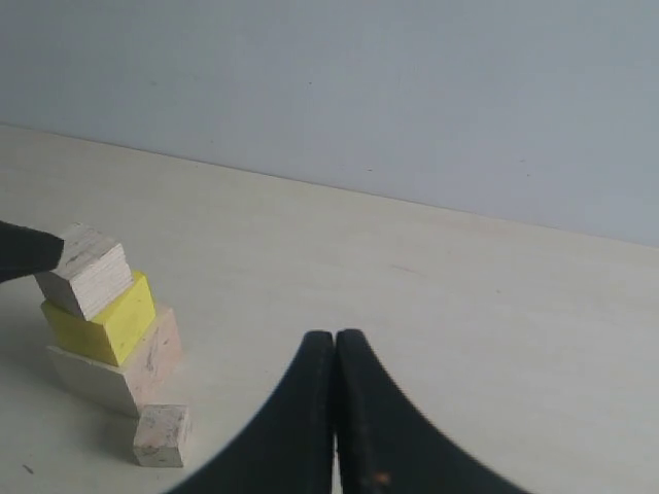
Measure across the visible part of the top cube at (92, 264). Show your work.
Physical size ≈ 6.7 cm
Edge pixels: (64, 309), (109, 237)
Size in the image = √((109 - 64)² + (309 - 237)²) = 85 px
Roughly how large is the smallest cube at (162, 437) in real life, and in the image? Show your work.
Physical size ≈ 5.3 cm
Edge pixels: (162, 404), (162, 466)
Size in the image = 466 - 404 = 62 px
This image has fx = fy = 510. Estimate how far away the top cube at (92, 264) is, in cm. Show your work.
Depth = focal length · physical size / size in the image = 510 · 6.7 / 85 = 40.2 cm
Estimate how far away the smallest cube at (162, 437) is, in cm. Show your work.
Depth = focal length · physical size / size in the image = 510 · 5.3 / 62 = 43.6 cm
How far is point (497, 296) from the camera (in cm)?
62.5
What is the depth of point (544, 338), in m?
0.581
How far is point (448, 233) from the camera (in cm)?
70.9
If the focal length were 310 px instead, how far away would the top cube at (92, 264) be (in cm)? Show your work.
Depth = focal length · physical size / size in the image = 310 · 6.7 / 85 = 24.4 cm
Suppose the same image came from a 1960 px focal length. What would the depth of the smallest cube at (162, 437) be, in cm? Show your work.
Depth = focal length · physical size / size in the image = 1960 · 5.3 / 62 = 167.5 cm
